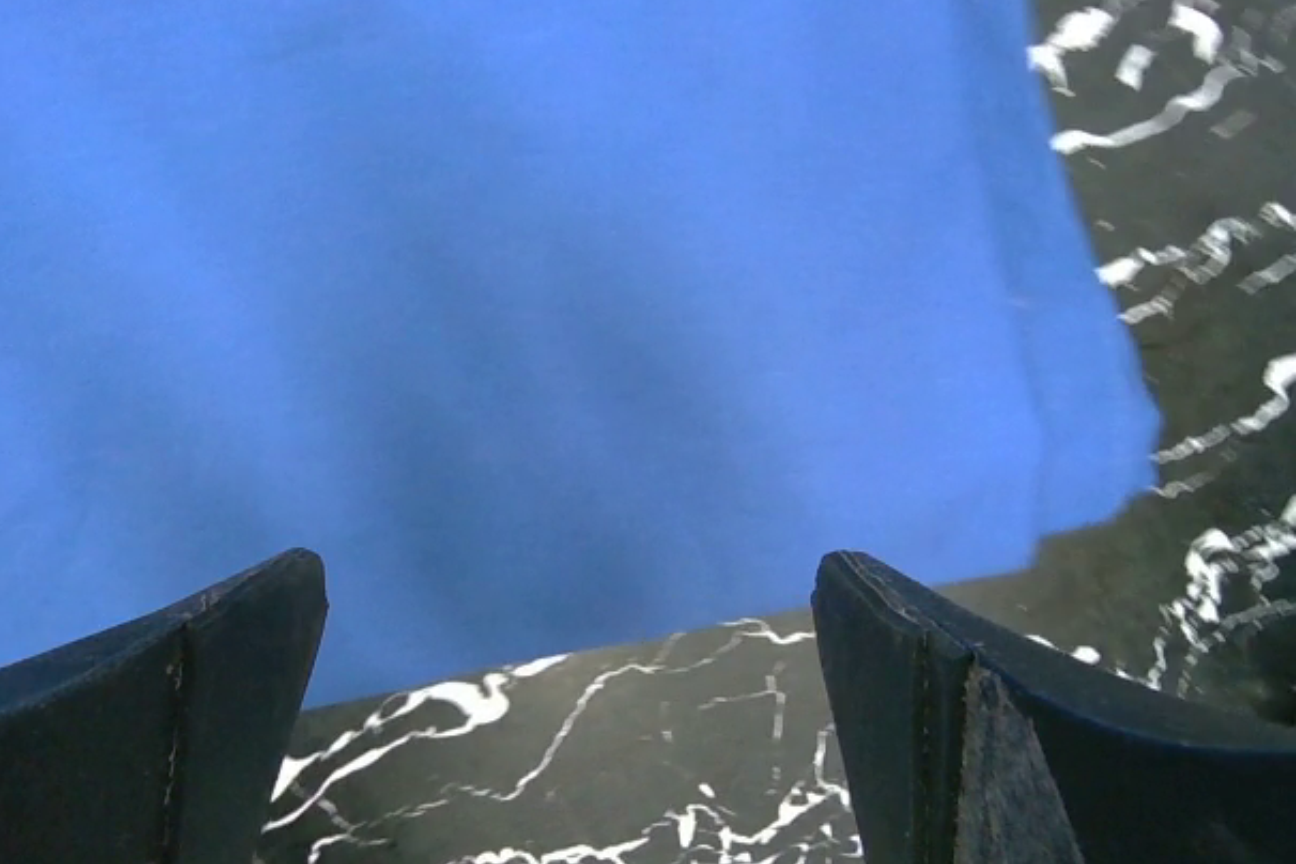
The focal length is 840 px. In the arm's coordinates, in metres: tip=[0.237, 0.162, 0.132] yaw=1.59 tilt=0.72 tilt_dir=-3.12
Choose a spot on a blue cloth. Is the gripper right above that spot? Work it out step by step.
Blue cloth: pixel (572, 291)
Where the gripper would land: (577, 466)
Offset right in the picture ≈ -0.001 m
Offset up in the picture ≈ 0.053 m
Picture right, in the arm's axes = (cos(yaw), sin(yaw)) = (cos(1.59), sin(1.59)) = (-0.019, 1.000)
Picture up, in the arm's axes = (-sin(yaw), cos(yaw)) = (-1.000, -0.019)
Move = offset right × picture right + offset up × picture up = -0.001 × (-0.019, 1.000) + 0.053 × (-1.000, -0.019) = (-0.053, -0.002) m
Goal = tip + move = (0.237, 0.162) + (-0.053, -0.002) = (0.184, 0.160) m
Length of the move = √((-0.053)² + (-0.002)²) = 0.053 m
Lined up (within 0.02 m)? 0.053 ≥ 0.02, so no
